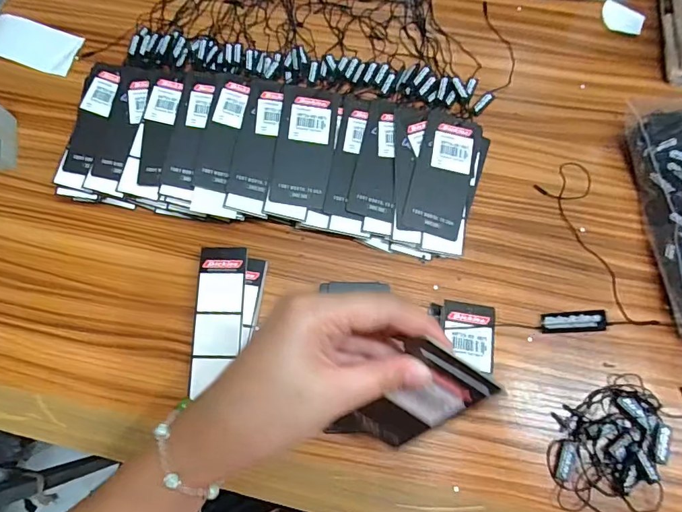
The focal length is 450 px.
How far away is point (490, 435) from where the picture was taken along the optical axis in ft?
1.12

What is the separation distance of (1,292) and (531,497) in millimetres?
440

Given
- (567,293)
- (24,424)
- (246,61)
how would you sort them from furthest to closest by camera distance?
1. (246,61)
2. (567,293)
3. (24,424)

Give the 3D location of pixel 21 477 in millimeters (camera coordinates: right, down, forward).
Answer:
(-492, 341, 640)

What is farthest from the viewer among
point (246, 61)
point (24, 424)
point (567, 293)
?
point (246, 61)

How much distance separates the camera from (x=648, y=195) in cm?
40.1

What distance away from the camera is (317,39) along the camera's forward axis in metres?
0.44

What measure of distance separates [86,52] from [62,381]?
12.64 inches

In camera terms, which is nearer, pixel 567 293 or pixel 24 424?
pixel 24 424

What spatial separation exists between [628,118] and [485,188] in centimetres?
13.1

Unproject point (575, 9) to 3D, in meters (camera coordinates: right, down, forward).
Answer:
(0.231, -0.246, 0.470)

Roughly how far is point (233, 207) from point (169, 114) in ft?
0.34

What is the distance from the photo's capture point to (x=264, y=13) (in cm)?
45.1

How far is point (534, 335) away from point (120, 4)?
0.51 meters

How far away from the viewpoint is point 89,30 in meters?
0.43

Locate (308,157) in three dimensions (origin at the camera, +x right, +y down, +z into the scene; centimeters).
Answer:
(-2.9, -8.4, 37.9)

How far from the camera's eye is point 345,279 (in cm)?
36.4

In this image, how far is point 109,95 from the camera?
1.237ft

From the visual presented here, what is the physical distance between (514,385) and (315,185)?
0.726 feet

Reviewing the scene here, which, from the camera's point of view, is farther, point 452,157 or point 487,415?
point 452,157

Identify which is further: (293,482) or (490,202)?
(490,202)

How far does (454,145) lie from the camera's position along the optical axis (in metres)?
0.39

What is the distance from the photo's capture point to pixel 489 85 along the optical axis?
43.4cm
